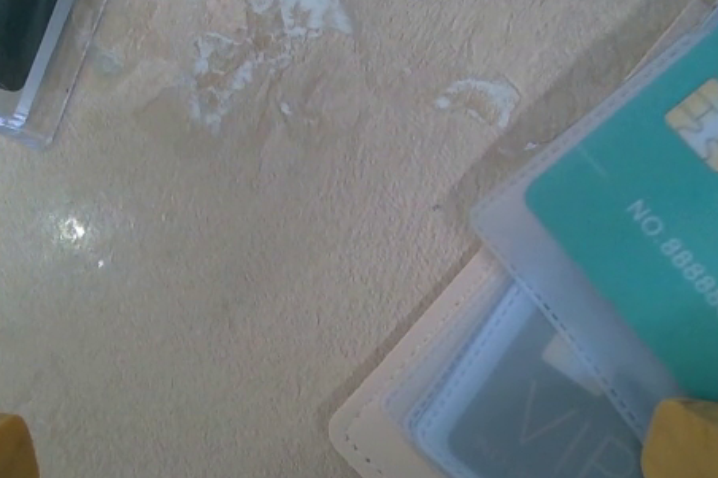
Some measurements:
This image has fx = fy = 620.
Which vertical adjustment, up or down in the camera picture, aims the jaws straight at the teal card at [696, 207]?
Up
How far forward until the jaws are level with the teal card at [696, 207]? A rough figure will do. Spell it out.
Fourteen millimetres
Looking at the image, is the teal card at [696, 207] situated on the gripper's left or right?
Right
